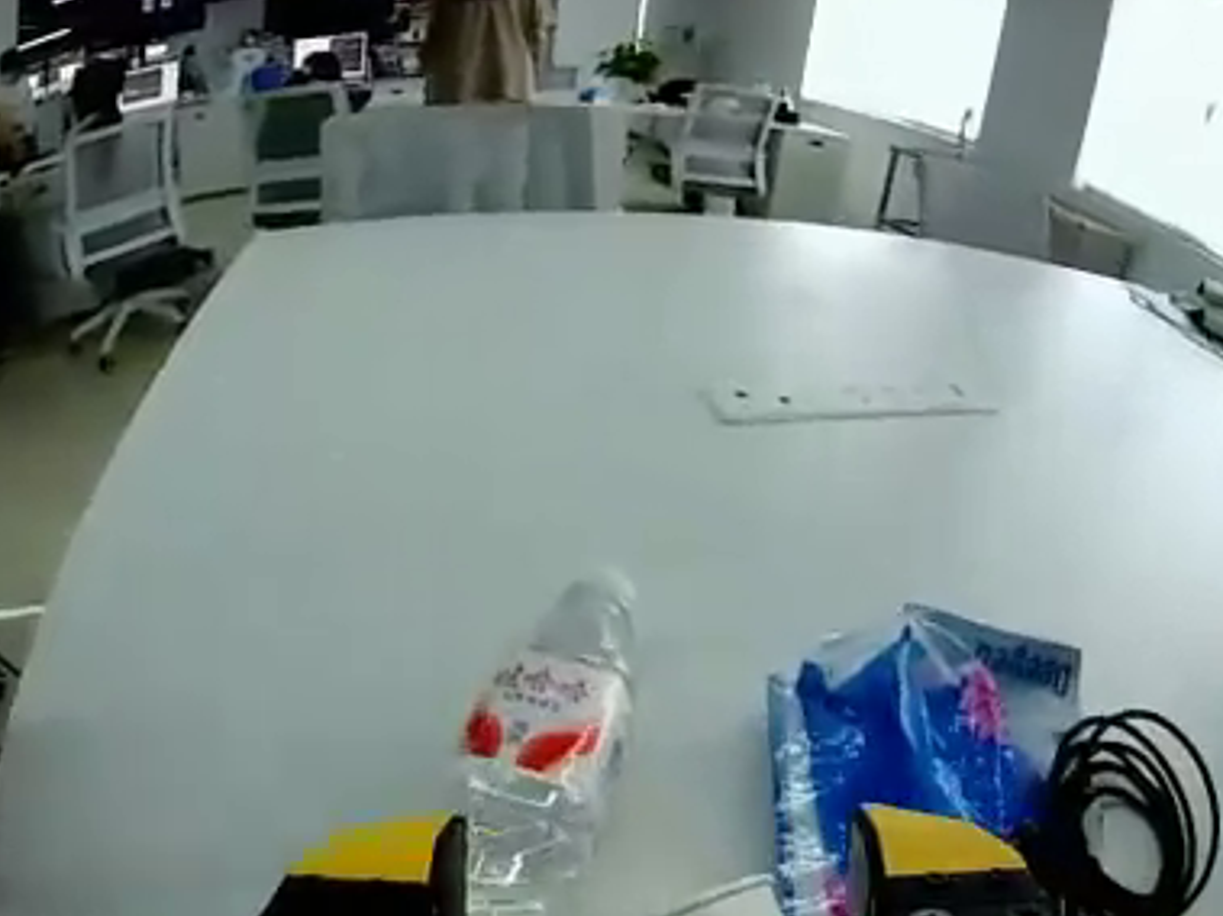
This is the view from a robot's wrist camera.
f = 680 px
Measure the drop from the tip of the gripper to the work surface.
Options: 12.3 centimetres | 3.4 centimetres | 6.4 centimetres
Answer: 12.3 centimetres
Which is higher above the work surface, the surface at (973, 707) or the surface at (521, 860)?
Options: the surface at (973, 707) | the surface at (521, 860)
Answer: the surface at (521, 860)
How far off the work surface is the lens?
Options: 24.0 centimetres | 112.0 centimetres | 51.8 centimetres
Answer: 24.0 centimetres
